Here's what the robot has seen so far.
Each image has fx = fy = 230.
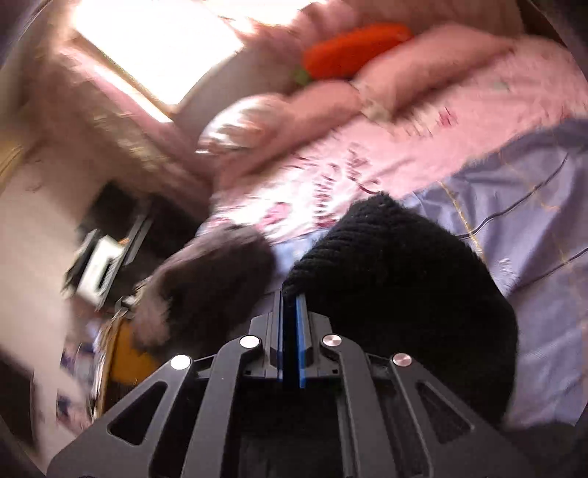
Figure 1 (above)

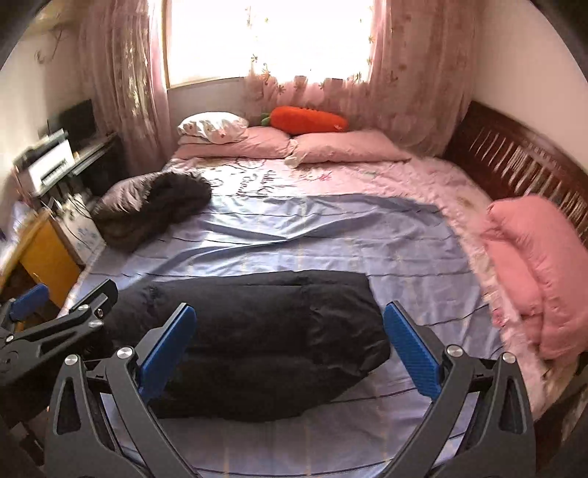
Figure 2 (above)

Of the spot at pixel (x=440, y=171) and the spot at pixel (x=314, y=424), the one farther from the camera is the spot at pixel (x=440, y=171).
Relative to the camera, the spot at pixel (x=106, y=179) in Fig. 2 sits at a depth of 131 cm.
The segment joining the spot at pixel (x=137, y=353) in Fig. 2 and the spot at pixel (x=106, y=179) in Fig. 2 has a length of 195 cm.
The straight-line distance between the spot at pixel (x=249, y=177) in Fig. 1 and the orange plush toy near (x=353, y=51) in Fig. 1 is 64 cm.
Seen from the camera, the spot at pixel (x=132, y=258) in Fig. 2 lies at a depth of 60 cm.
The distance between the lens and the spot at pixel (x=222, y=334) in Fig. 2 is 34 cm.
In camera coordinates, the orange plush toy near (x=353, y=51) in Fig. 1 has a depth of 59 cm.
